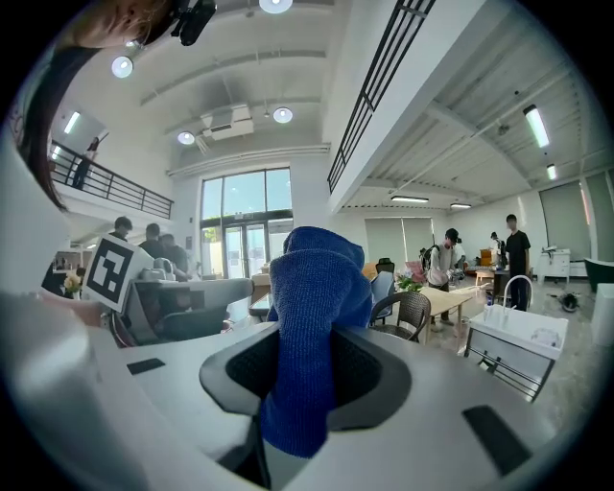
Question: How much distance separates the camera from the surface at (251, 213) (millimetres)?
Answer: 4821 mm

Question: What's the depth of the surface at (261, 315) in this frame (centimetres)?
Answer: 115 cm

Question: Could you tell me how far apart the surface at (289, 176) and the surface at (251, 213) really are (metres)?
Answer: 1.90 m

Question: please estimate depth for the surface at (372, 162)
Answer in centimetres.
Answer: 184 cm

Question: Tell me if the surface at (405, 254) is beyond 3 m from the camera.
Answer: Yes

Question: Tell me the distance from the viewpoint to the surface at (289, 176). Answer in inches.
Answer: 195 in

